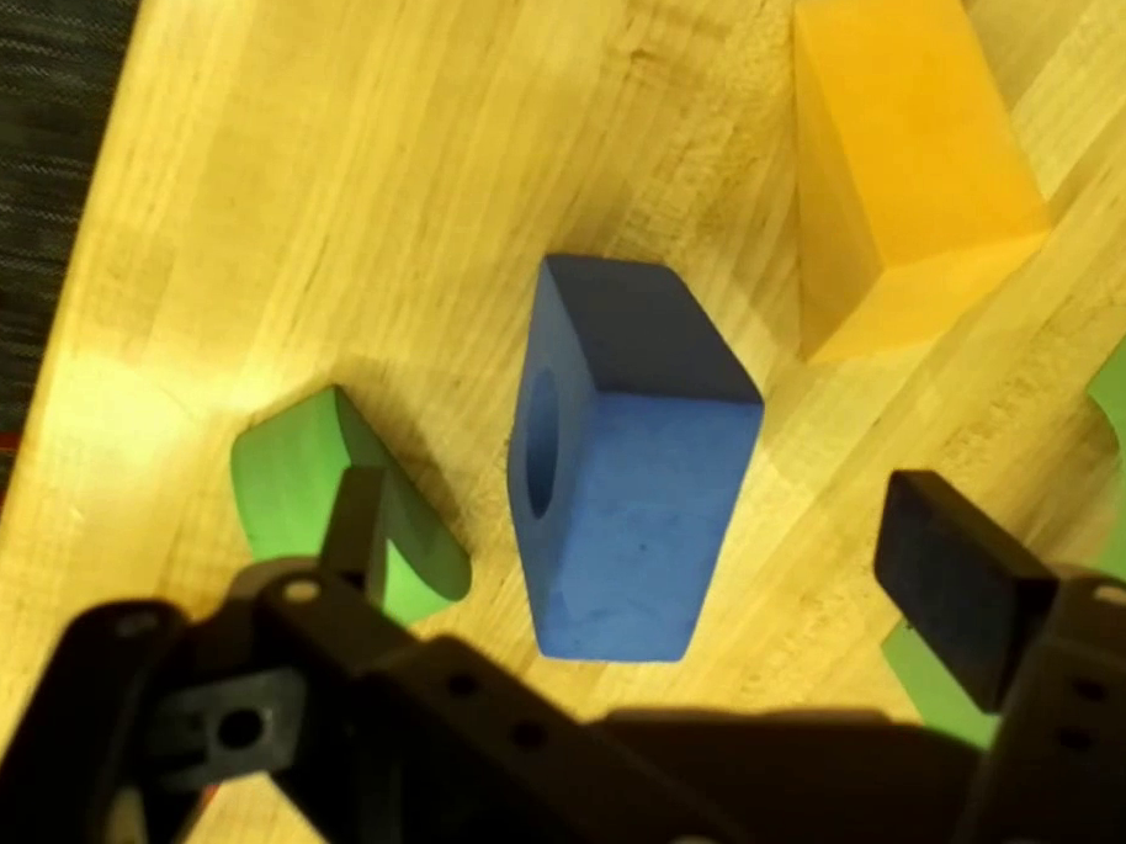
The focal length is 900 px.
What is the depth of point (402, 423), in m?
0.273
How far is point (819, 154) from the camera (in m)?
0.222
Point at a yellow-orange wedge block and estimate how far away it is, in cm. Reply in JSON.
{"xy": [913, 142], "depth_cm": 20.4}
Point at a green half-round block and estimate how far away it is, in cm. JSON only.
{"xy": [292, 473], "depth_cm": 24.8}
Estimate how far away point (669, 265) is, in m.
0.252
